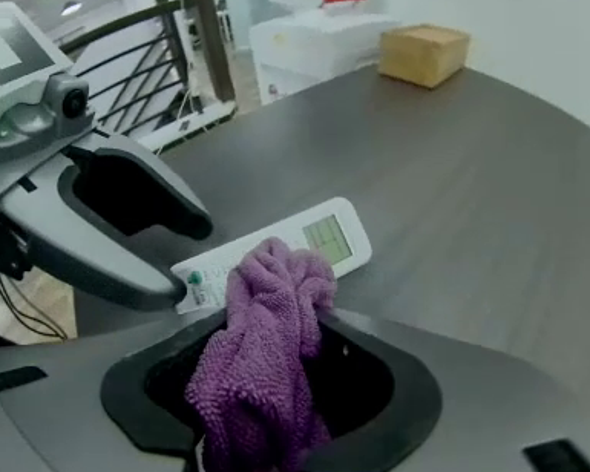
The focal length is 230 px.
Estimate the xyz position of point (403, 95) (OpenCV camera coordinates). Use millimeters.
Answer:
(180, -215, 311)

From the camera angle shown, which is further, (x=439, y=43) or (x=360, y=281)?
(x=439, y=43)

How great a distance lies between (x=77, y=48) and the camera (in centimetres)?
77.4

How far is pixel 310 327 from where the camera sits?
0.10 m

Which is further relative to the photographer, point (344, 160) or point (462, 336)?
point (344, 160)

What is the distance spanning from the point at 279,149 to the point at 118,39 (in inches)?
105.36

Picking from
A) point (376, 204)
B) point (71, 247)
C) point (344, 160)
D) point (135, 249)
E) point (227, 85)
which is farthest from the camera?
point (227, 85)

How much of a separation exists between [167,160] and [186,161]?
1.24 inches

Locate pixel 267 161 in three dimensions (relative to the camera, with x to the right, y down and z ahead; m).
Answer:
(-0.029, -0.080, 0.239)

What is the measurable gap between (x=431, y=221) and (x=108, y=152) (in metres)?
0.25

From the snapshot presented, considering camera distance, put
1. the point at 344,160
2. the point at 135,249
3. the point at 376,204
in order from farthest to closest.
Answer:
1. the point at 344,160
2. the point at 376,204
3. the point at 135,249

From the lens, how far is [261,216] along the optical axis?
0.20 meters

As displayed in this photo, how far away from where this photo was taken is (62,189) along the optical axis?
0.08 metres

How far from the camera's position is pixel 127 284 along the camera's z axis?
0.09 m

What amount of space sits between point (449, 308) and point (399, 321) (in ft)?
0.12

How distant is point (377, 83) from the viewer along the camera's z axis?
34.3 centimetres

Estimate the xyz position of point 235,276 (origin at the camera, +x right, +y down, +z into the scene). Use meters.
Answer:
(-0.030, 0.022, 0.118)

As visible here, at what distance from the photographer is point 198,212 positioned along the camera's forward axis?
0.15 m

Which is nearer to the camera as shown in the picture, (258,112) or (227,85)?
(258,112)

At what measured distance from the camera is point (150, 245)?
18.6cm

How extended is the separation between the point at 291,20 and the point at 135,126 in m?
1.93

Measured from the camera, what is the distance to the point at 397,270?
162 millimetres

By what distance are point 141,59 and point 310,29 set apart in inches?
103.10
